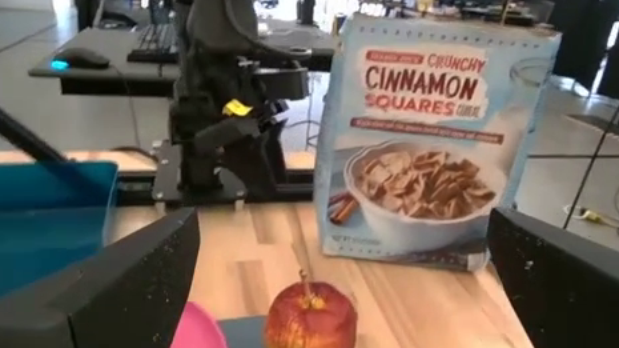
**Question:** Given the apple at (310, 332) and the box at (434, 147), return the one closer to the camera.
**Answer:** The apple.

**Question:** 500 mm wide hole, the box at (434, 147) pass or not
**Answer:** Yes.

